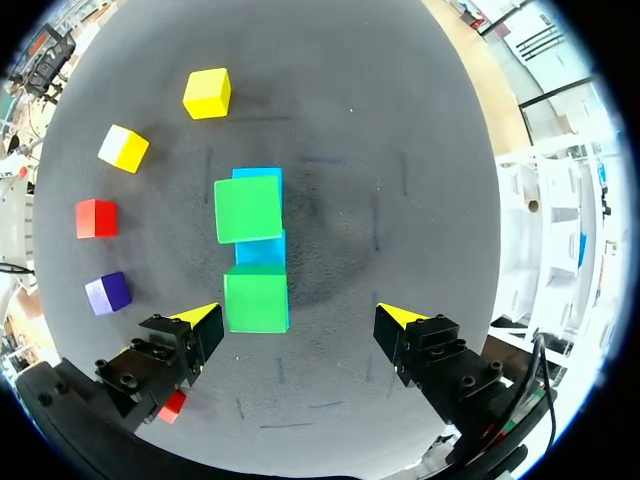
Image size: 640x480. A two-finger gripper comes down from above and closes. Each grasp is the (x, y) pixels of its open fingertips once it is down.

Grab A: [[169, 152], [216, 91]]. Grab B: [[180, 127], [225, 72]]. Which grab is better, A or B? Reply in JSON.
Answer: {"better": "B", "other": "finger_hits_object"}

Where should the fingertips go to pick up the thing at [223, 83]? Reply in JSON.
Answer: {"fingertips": [[182, 110], [241, 96]]}

